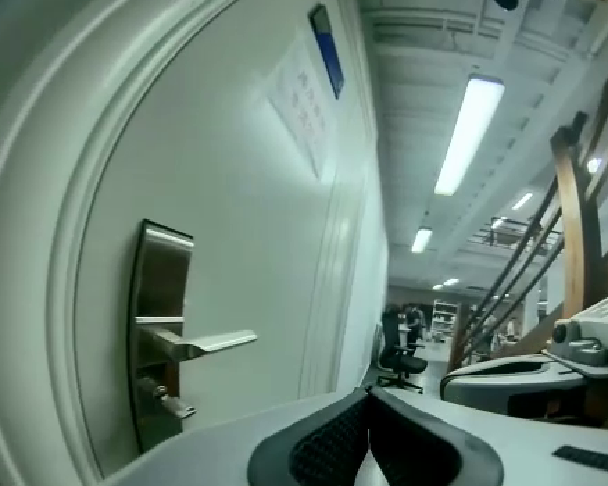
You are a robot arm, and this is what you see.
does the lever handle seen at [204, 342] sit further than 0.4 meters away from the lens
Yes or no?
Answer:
No
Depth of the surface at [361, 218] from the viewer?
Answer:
About 1.082 meters
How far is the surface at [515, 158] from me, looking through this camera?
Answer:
About 1.173 meters
